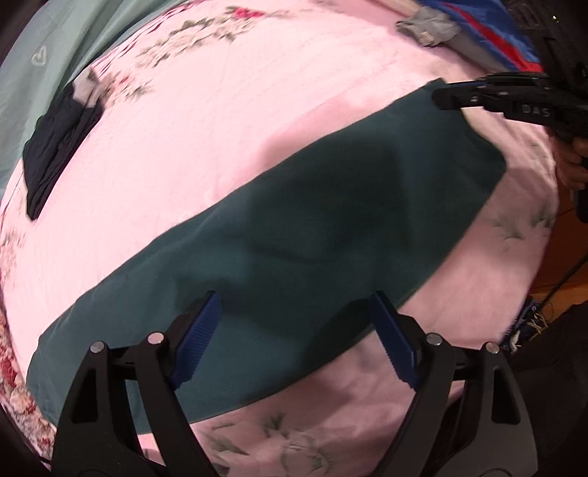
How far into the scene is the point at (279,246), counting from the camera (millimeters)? Roughly 131 mm
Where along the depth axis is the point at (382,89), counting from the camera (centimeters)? Roughly 18.0 cm
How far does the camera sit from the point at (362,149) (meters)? Roughly 0.140 m
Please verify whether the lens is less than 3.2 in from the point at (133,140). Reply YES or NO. NO
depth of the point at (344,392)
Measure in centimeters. Roughly 11.0 cm
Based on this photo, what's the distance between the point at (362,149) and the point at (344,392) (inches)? Roughly 6.2 in
